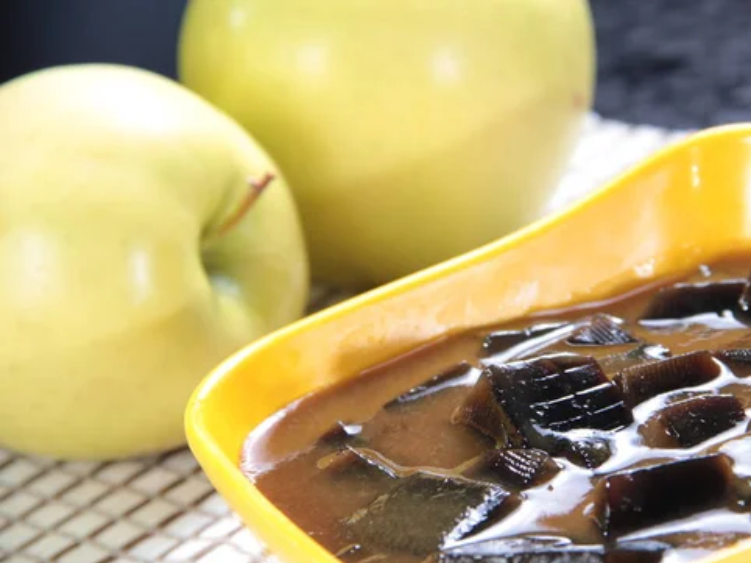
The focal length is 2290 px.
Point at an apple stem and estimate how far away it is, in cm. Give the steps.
Position in the image: (243, 205)
Opposite edges: (217, 237), (270, 173)
Size in pixels = √((270 - 217)² + (237 - 173)²) = 83 px
Real size ≈ 1.6 cm
Depth = focal length · real size / size in pixels = 2290 · 1.6 / 83 = 44.1 cm
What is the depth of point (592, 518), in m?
0.34
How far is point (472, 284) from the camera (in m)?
0.41
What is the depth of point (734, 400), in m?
0.35
